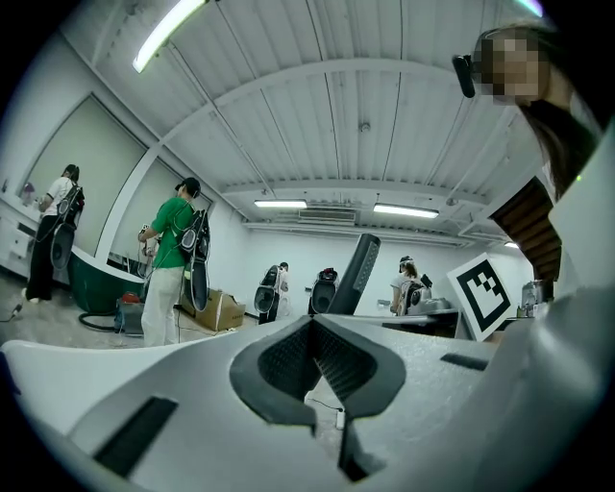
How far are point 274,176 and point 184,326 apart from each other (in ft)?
10.297

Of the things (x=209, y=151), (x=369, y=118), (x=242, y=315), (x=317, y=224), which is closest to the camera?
(x=369, y=118)

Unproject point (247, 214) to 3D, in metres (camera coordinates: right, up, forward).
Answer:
(-1.795, 0.870, 4.066)

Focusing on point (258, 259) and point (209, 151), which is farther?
point (258, 259)

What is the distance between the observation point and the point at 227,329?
7.378ft

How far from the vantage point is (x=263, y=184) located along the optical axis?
2.801 m

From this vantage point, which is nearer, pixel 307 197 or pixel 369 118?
pixel 369 118

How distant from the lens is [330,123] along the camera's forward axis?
1502 millimetres

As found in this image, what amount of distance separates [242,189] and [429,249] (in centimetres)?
471.2

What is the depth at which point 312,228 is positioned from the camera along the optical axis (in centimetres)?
358.9

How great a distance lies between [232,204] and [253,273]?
198.9 cm

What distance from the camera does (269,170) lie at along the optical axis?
8.215 feet

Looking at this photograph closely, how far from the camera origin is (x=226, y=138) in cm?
185.0

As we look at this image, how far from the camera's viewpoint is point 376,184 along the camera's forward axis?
2.199 m

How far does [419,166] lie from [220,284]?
16.095 feet

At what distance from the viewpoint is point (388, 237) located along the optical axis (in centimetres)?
337.6

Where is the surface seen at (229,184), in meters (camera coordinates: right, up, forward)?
(-1.880, 1.411, 3.074)

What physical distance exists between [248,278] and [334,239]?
2.659 metres

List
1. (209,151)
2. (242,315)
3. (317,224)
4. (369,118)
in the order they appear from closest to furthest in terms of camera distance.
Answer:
(369,118) < (209,151) < (242,315) < (317,224)

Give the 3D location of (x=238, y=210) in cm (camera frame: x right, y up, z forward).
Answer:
(-192.1, 92.1, 374.9)

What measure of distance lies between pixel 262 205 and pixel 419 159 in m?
3.012

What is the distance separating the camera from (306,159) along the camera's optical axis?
2133 mm
